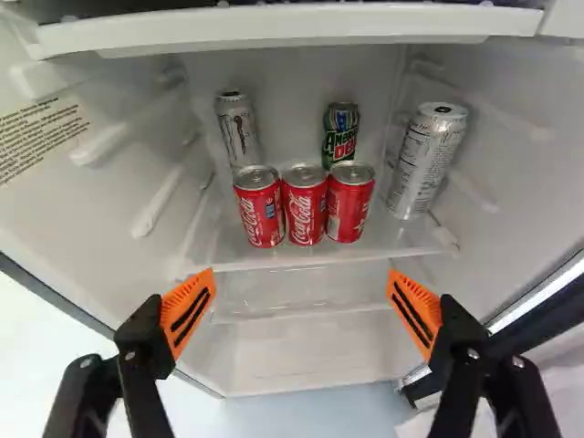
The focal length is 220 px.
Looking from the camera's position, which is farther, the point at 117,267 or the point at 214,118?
the point at 214,118

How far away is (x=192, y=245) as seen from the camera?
1.102ft

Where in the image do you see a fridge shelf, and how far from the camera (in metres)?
(319,259), 0.298 metres

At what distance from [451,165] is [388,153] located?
0.185 metres

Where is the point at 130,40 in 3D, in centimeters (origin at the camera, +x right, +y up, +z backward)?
(-10.8, 11.8, -13.2)

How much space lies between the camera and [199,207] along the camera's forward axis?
0.383m

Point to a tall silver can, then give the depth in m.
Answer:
(426, 160), 0.273 m

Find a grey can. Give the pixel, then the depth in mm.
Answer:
(237,130), 344 mm

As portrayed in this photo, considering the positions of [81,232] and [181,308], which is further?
[81,232]

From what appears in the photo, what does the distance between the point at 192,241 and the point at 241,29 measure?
0.927 ft

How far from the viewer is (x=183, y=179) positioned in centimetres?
33.5

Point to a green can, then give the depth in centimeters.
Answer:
(341,137), 39.2 centimeters

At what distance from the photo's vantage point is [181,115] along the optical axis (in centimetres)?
33.7

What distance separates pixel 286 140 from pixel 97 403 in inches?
17.33

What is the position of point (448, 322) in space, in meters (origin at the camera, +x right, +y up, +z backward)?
(0.078, -0.050, -0.115)

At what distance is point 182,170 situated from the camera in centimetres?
33.1

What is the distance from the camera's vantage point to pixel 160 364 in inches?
4.45

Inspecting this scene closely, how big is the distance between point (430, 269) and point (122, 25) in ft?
1.501

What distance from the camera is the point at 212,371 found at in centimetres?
40.9

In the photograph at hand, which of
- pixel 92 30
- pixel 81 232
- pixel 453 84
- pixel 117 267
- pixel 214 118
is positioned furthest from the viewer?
pixel 214 118

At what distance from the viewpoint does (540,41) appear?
175 mm
